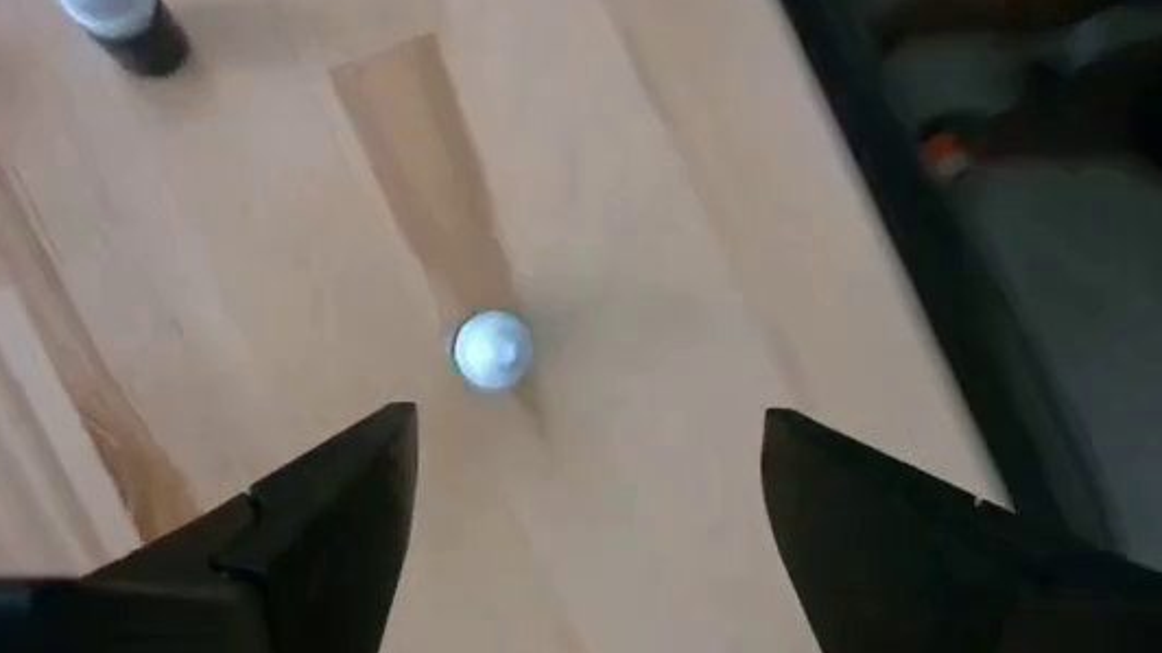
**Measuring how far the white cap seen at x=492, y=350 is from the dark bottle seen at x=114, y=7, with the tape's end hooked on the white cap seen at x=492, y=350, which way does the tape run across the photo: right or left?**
Left

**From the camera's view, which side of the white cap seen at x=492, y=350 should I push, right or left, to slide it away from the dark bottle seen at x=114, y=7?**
Left

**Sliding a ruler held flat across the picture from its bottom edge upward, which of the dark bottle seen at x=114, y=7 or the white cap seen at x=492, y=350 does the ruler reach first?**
The white cap

